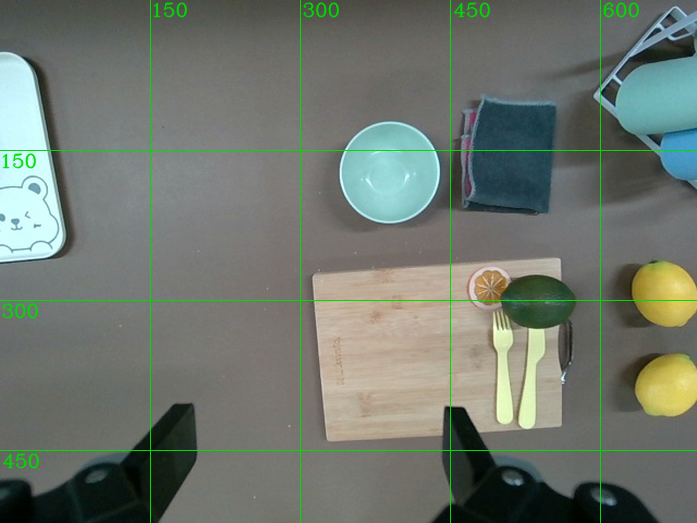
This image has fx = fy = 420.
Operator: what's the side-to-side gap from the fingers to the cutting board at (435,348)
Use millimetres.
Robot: right by 129 mm
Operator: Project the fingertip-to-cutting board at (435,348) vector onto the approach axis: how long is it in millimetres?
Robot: roughly 394 mm
